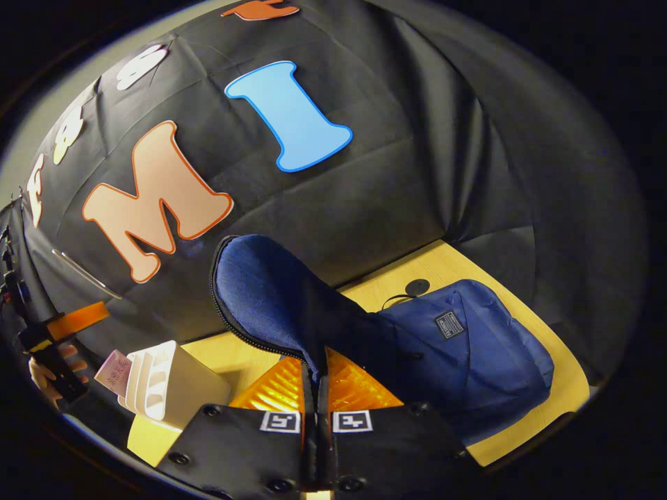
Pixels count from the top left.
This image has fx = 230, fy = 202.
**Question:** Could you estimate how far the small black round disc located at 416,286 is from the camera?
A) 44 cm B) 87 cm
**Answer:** A) 44 cm

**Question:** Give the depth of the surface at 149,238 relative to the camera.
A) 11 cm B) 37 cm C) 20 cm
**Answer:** B) 37 cm

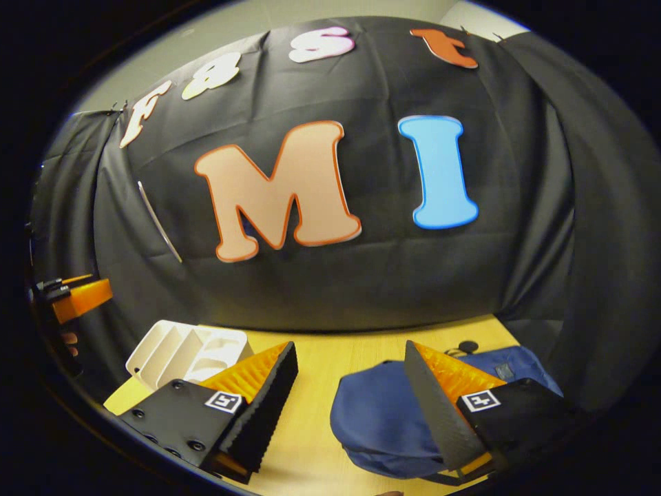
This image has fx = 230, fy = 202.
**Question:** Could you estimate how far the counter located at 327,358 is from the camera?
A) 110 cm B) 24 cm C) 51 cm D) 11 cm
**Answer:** C) 51 cm

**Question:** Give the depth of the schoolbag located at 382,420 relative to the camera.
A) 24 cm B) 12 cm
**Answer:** A) 24 cm

